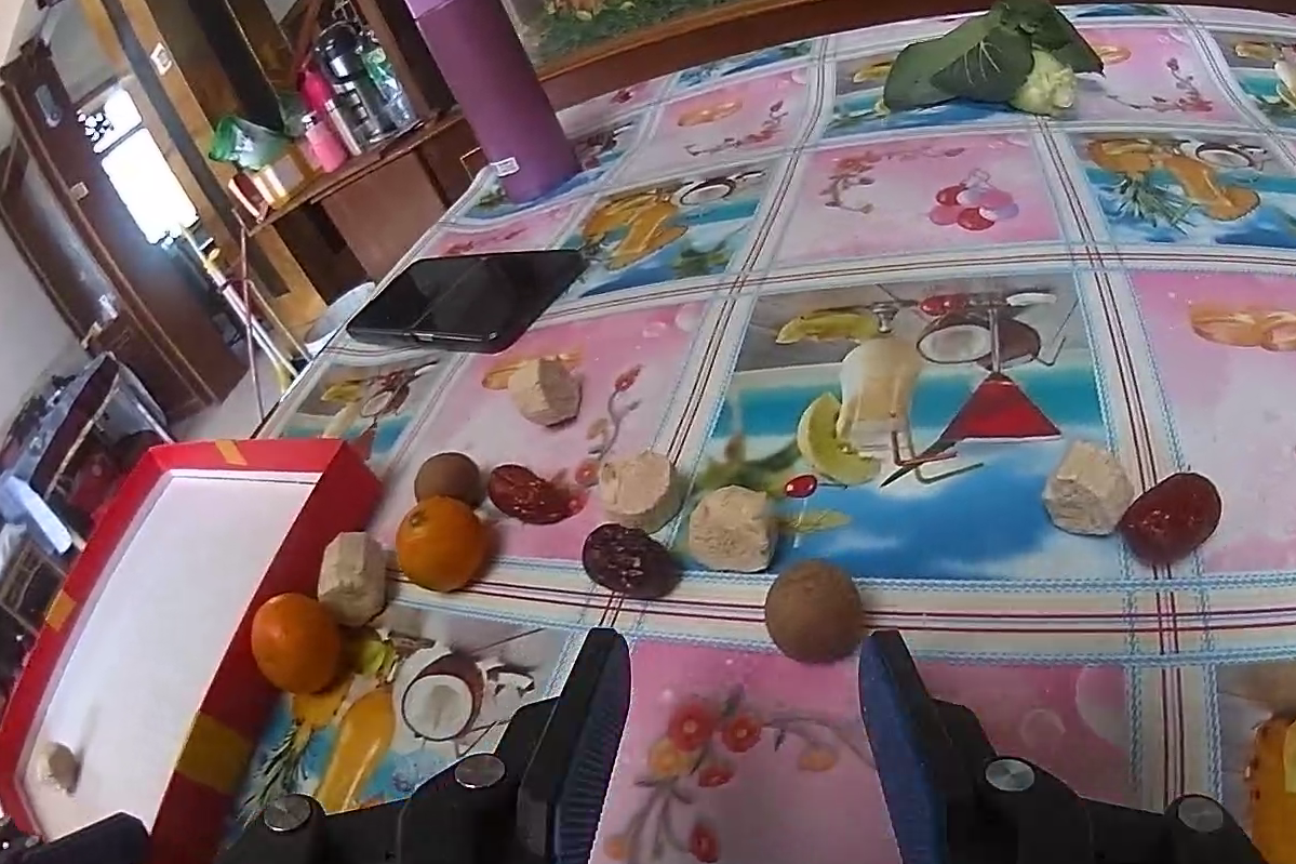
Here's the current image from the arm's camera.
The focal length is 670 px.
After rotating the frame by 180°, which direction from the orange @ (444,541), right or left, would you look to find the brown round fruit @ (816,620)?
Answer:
Left
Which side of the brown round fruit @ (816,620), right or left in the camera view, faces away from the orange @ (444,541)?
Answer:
Right
